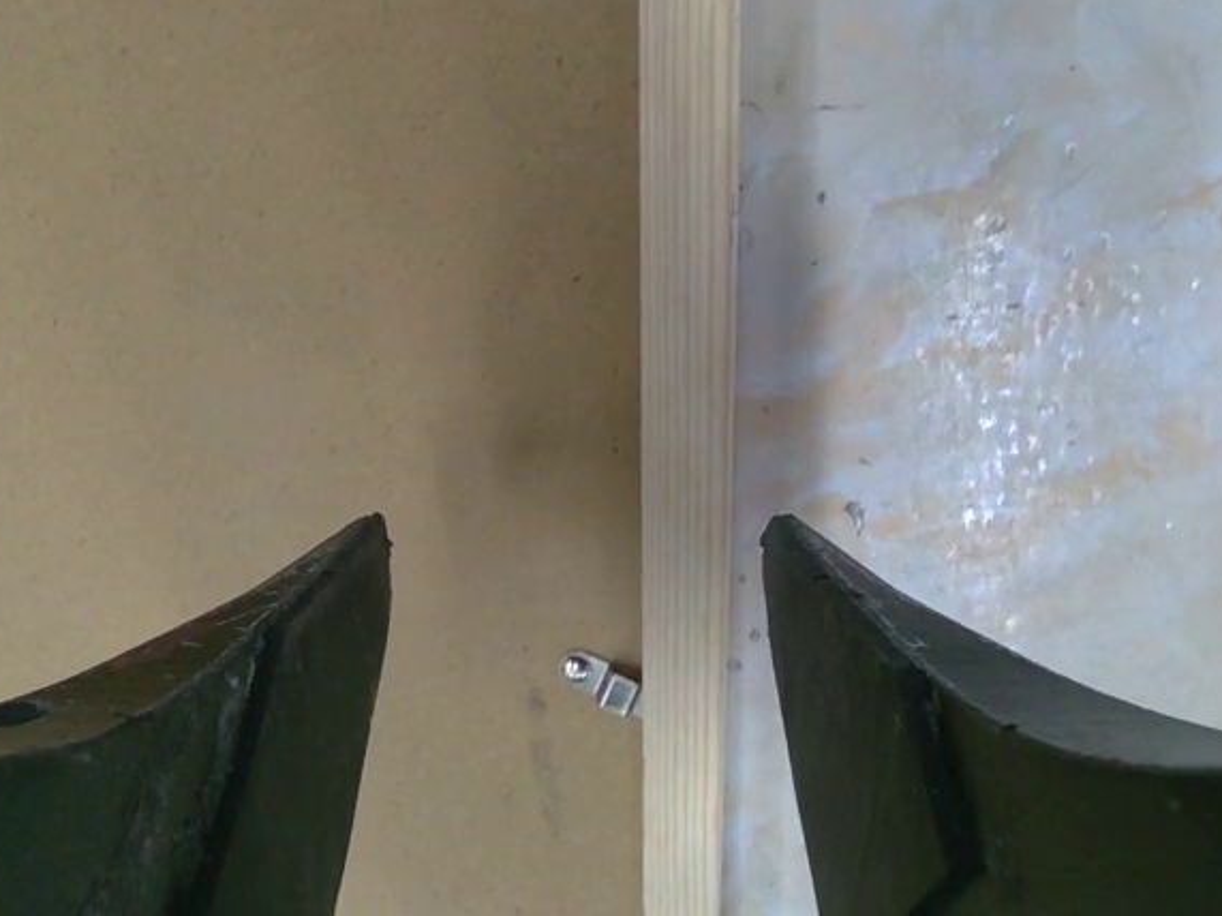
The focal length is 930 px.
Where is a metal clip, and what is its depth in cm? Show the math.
Pixel: (591, 675)
Endpoints: (563, 656), (639, 708)
Size in pixels = sqrt((639 - 563)^2 + (708 - 656)^2) = 92 px
True size ≈ 1.9 cm
Distance = focal length * true size / size in pixels = 930 * 1.9 / 92 = 19.2 cm
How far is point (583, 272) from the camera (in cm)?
17.1
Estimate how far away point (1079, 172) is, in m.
0.155
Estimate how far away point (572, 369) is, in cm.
17.6
